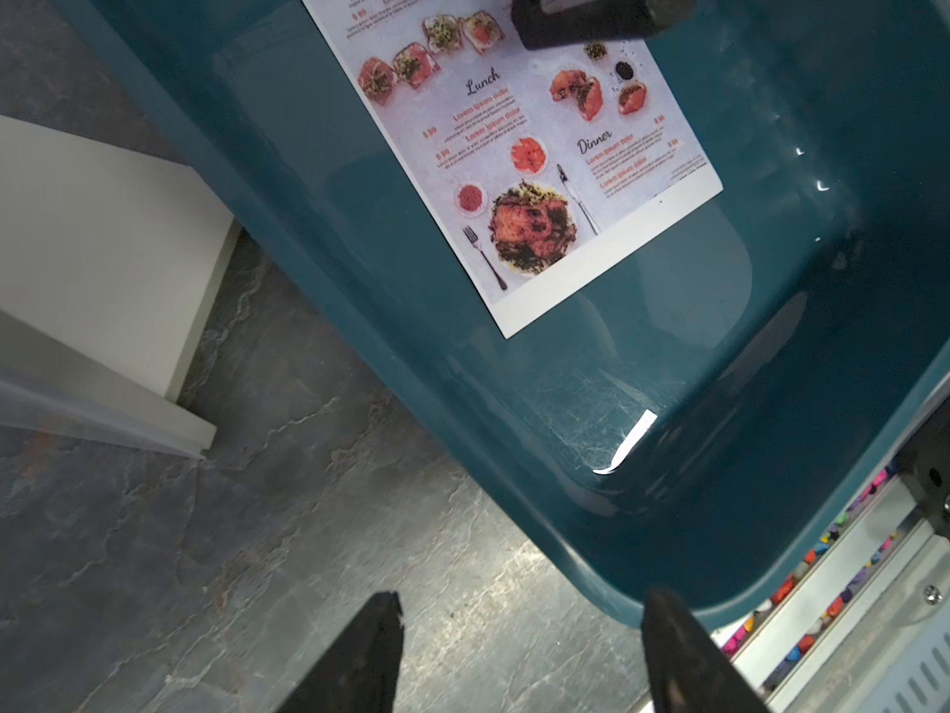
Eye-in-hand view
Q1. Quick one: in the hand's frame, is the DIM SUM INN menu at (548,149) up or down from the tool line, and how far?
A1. 8.6 centimeters up

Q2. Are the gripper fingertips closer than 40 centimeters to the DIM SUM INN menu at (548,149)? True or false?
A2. True

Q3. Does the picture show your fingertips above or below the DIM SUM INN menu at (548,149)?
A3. Below

